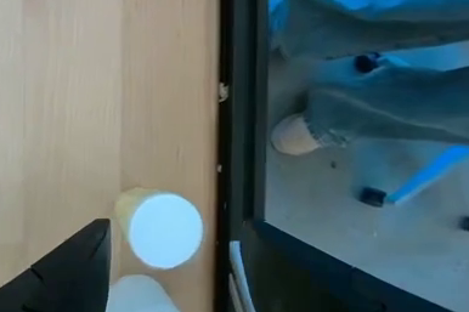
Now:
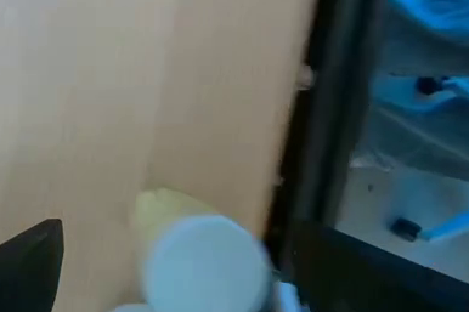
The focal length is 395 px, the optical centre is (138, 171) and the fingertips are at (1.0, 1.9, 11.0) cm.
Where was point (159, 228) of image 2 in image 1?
[131, 211]
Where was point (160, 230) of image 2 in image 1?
[132, 212]
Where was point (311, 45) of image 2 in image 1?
[221, 68]
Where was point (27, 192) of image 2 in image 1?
[40, 208]
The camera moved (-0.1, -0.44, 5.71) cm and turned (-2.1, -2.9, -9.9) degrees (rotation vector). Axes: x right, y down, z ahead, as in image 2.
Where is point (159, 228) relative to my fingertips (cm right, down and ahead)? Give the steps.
Match in image 1: (131, 211)
Lens distortion: small
Without the rotation = (131, 211) rotated by (2.1, 2.9, 9.9) degrees = (145, 196)
Shift in y = 196 - 228 = -32 px
Pixels from centre = 196 - 171 = 25 px
Depth = (focal length * move down - pixels from centre * move ahead) / shift = (395 * (-0.44) - 25 * 5.71) / (-32) = (-173.8 - 142.75) / (-32) = -316.55 / (-32) = 9.9 cm
Right of the camera = (x - centre x) * depth / focal length = (159 - 138) * 9.9 / 395 = 0.5 cm
Down from the camera = (y - centre y) * depth / focal length = (228 - 171) * 9.9 / 395 = 1.4 cm
Offset = (right, down, depth) - fingertips = (0.5, 1.4, 9.9) - (1.0, 1.9, 11.0) = (-0.5, -0.5, -1.1) cm
If I closed now, would that point be between the fingertips? yes
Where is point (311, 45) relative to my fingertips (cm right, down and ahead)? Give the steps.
Match in image 1: (221, 68)
Lens distortion: small
Without the rotation = (221, 68) rotated by (2.1, 2.9, 9.9) degrees = (261, 69)
Shift in x = 261 - 311 = -50 px
Pixels from centre = 261 - 138 = 123 px
Depth = (focal length * move right - pixels from centre * move ahead) / shift = (395 * (-0.1) - 123 * 5.71) / (-50) = (-39.5 - 702.33) / (-50) = -741.83 / (-50) = 14.8 cm
Right of the camera = (x - centre x) * depth / focal length = (311 - 138) * 14.8 / 395 = 6.5 cm
Down from the camera = (y - centre y) * depth / focal length = (45 - 171) * 14.8 / 395 = -4.7 cm
Offset = (right, down, depth) - fingertips = (6.5, -4.7, 14.8) - (1.0, 1.9, 11.0) = (5.5, -6.6, 3.8) cm
If I closed now, would that point be between the fingertips? no
